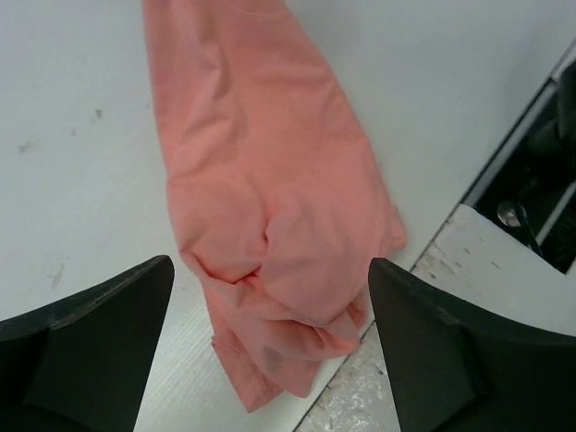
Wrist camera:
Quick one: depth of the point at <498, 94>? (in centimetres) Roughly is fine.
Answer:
44 cm
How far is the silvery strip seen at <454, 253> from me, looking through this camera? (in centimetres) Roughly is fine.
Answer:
38 cm
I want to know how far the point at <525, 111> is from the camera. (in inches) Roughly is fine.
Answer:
17 in
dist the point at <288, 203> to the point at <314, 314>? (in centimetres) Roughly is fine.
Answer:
11 cm
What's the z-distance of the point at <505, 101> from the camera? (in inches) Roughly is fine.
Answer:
17 in
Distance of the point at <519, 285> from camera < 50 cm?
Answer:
yes
